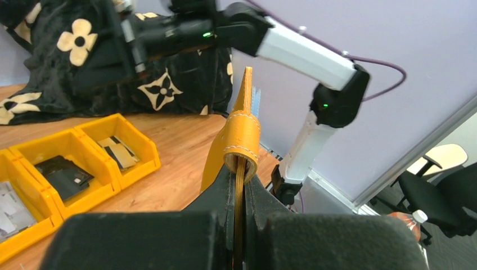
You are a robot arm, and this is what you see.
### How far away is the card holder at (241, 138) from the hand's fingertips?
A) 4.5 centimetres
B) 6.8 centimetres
A

